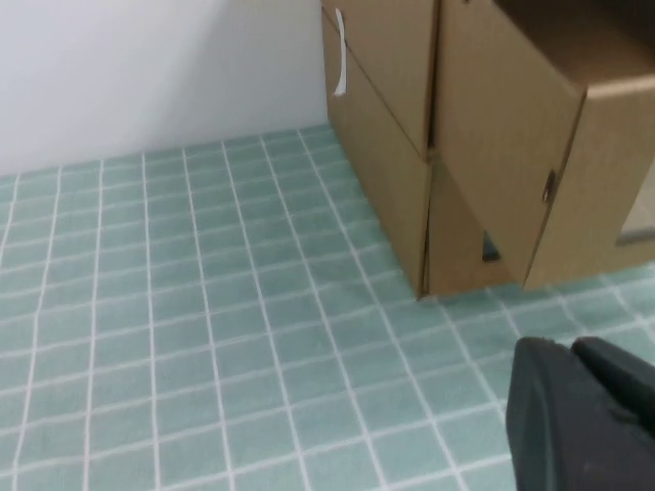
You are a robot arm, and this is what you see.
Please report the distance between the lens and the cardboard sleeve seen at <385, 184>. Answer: It's about 58.7 centimeters away.
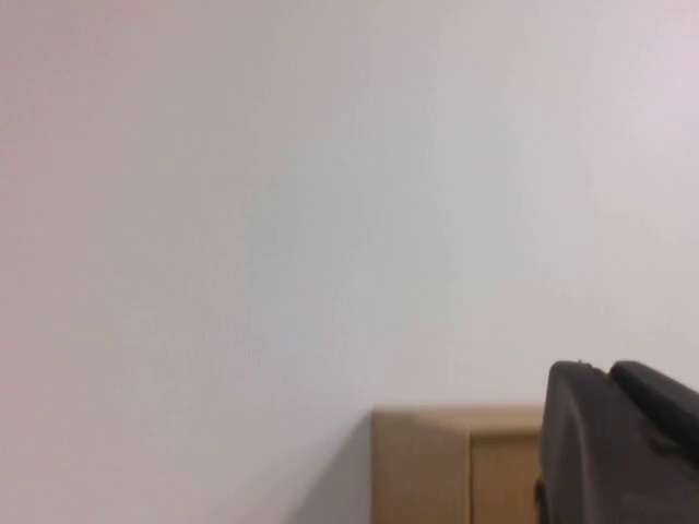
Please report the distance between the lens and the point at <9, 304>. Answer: It's about 40.2 centimeters away.
